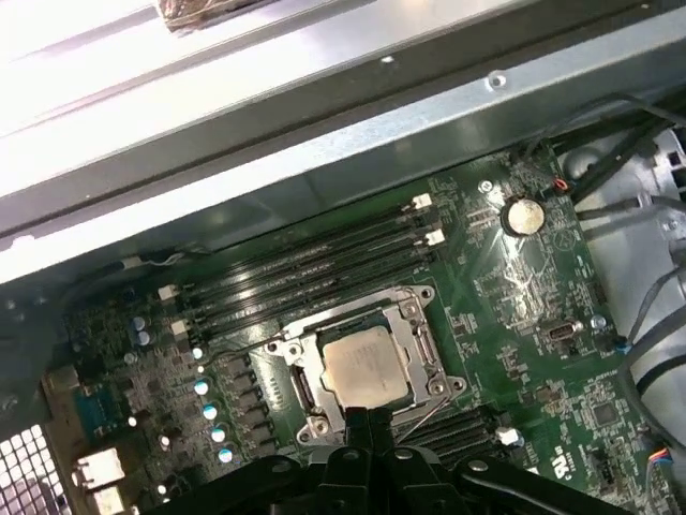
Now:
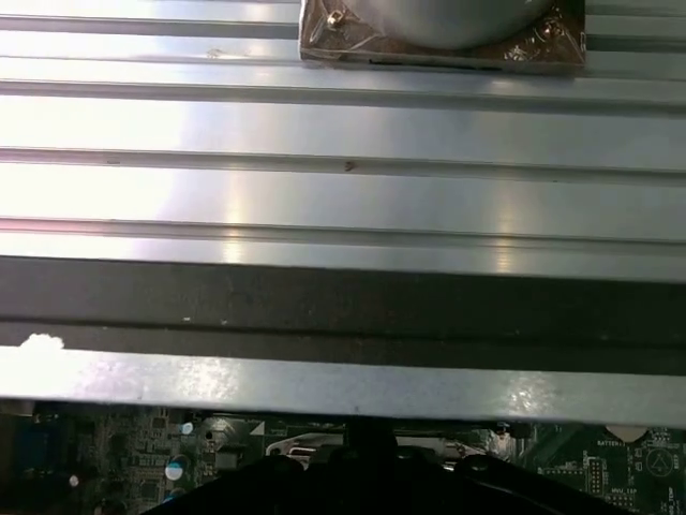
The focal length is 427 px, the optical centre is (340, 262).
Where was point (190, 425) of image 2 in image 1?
[198, 350]
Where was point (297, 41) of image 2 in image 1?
[160, 18]
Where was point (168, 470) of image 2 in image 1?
[197, 388]
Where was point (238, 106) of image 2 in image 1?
[136, 95]
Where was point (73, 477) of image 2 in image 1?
[130, 419]
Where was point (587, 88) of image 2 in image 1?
out of view
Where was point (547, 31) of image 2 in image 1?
out of view
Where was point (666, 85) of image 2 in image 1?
out of view
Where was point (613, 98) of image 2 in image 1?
out of view
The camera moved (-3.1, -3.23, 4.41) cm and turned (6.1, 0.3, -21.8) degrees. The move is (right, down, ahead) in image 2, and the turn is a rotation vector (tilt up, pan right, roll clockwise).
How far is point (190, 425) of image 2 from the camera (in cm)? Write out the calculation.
Match in image 1: (198, 350)
Lens distortion: small
Corrected for the turn = (198, 350) rotated by (-6.1, -0.3, 21.8) degrees = (161, 336)
Disparity in y = 336 - 425 = -89 px
Pixels from centre = 336 - 262 = 74 px
Depth = (focal length * move down - pixels from centre * move ahead) / disparity = (427 * (-3.23) - 74 * 4.41) / (-89) = (-1379.21 - 326.34) / (-89) = -1705.55 / (-89) = 19.2 cm
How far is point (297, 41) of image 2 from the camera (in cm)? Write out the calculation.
Match in image 1: (160, 18)
Lens distortion: small
Corrected for the turn = (160, 18) rotated by (-6.1, -0.3, 21.8) degrees = (258, 28)
Disparity in x = 258 - 297 = -39 px
Pixels from centre = 258 - 340 = -82 px
Depth = (focal length * move right - pixels from centre * move ahead) / disparity = (427 * (-3.1) - (-82) * 4.41) / (-39) = (-1323.7 - (-361.62)) / (-39) = -962.08 / (-39) = 24.7 cm
